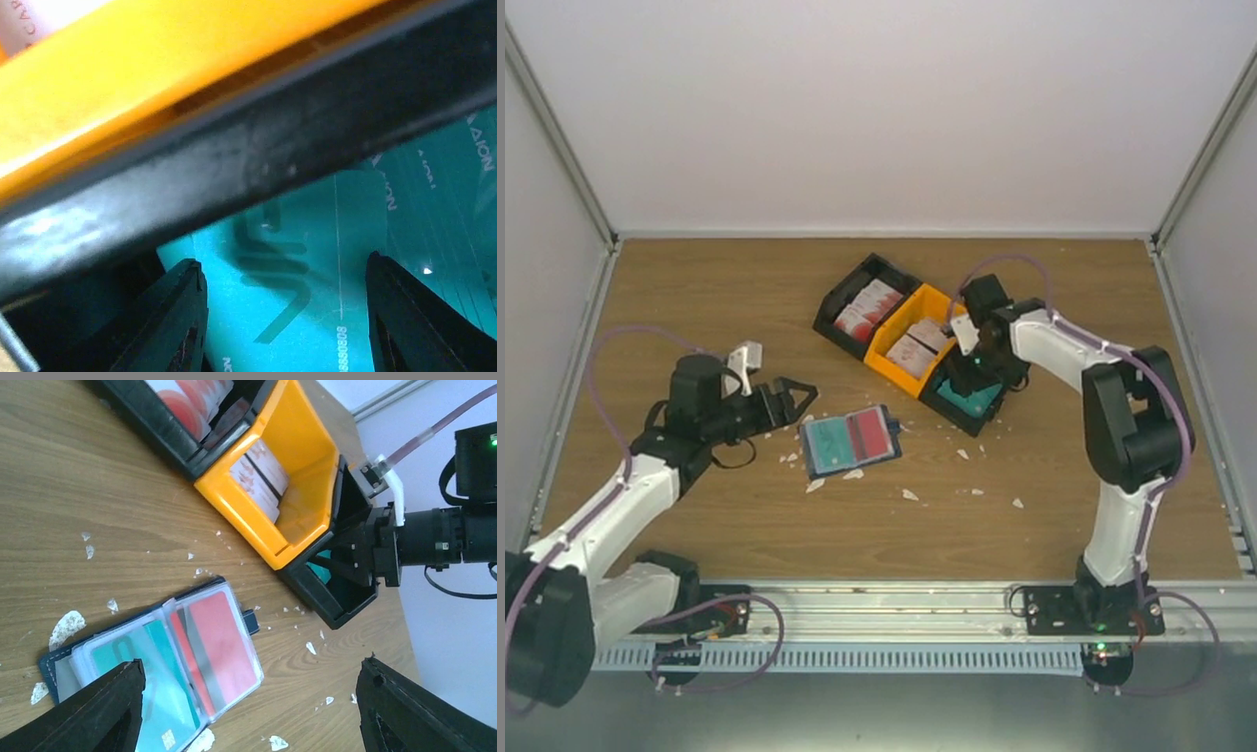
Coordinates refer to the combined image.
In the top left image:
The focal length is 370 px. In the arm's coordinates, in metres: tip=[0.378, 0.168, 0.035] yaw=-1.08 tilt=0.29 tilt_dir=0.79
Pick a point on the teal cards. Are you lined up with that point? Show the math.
Teal cards: pixel (436, 206)
Spot straight below the gripper: (288, 268)
Error right in the image ~ 0.038 m
Error up in the image ~ 0.017 m
Image right, in the arm's axes = (cos(yaw), sin(yaw)) = (cos(-1.08), sin(-1.08)) = (0.471, -0.882)
Image up, in the arm's axes = (-sin(yaw), cos(yaw)) = (0.882, 0.471)
Move = error right * image right + error up * image up = 0.038 * (0.471, -0.882) + 0.017 * (0.882, 0.471) = (0.033, -0.026) m
Goal = tip + move = (0.378, 0.168) + (0.033, -0.026) = (0.411, 0.142) m
Length of the move = sqrt(0.033**2 + (-0.026)**2) = 0.042 m
Lined up (within 0.02 m)? 0.042 >= 0.02, so no
